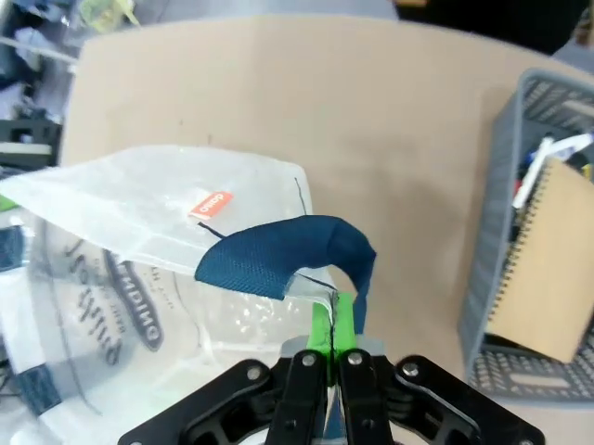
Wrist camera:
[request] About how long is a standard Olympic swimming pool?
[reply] A standard Olympic swimming pool is 50 metres long.
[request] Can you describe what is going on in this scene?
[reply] A gripper with bright green tips is holding part of a translucent white bag by its blue strap over a light-coloured table. To the right, a grey plastic basket holds a notebook and some stationery. The background around the table is cluttered and blurry.
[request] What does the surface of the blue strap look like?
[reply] It has a fine woven texture, like fabric webbing.
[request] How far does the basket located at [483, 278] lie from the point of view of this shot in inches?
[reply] Relative to the camera, the basket located at [483, 278] sits at a depth of 8.4 inches.
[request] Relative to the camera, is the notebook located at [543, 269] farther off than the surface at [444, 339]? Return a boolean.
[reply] false
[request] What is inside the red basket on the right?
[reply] The basket is grey, and it holds a notebook and some pens or similar items.
